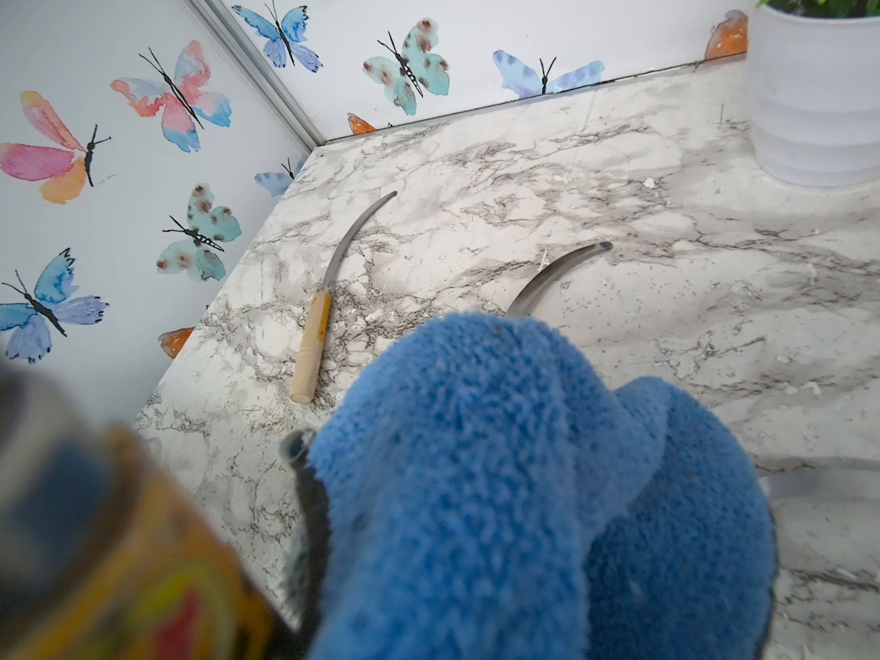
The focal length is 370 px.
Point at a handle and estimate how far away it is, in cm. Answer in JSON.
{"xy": [305, 372], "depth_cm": 37.7}
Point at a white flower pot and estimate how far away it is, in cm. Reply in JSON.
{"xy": [859, 88], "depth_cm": 19.6}
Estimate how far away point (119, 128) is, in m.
0.511
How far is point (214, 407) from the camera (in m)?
0.446
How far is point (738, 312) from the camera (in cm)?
24.6
